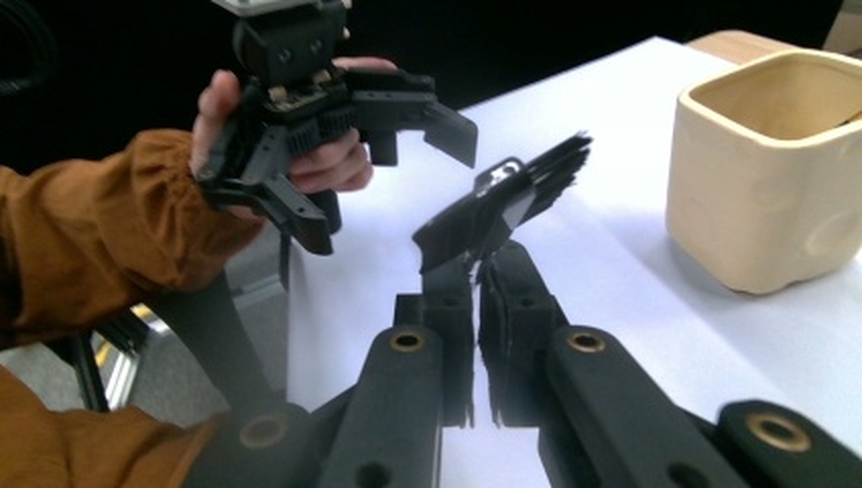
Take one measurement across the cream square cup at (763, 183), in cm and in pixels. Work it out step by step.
Real size ≈ 13.3 cm
Edge pixels: (763, 57), (763, 291)
Size in the image = 291 - 57 = 234 px
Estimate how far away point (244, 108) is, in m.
0.24
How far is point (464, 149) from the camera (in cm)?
24.2
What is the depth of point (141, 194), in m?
0.30
